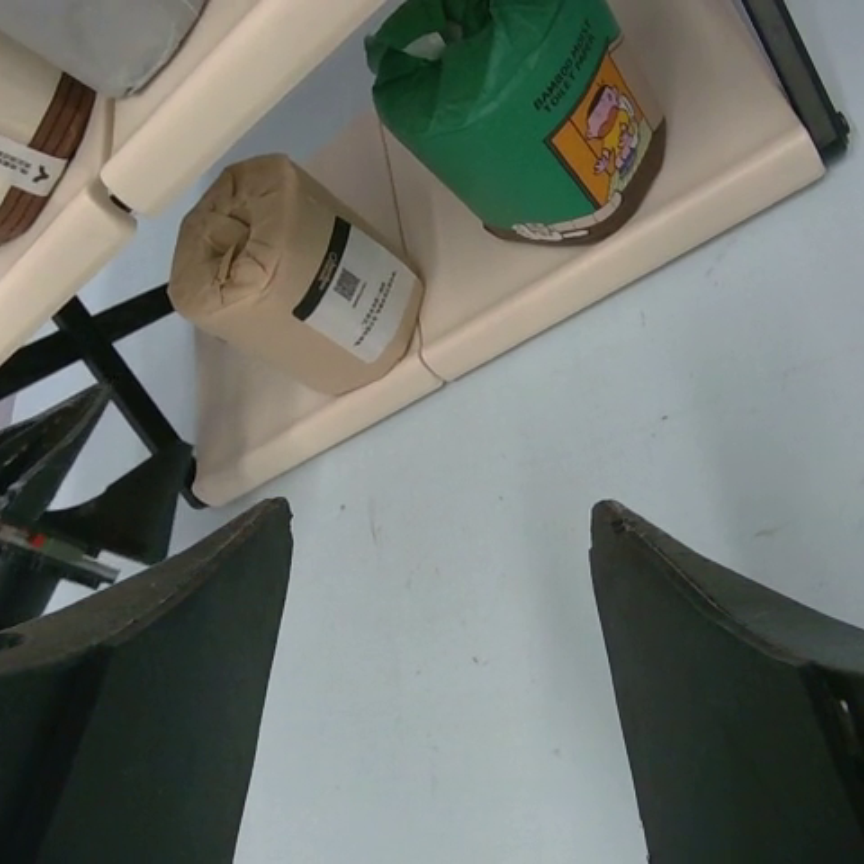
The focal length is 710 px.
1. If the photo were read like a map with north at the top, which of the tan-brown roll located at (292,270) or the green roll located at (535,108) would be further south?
the tan-brown roll
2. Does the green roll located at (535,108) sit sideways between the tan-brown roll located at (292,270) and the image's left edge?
no
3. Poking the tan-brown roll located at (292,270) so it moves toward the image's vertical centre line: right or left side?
left
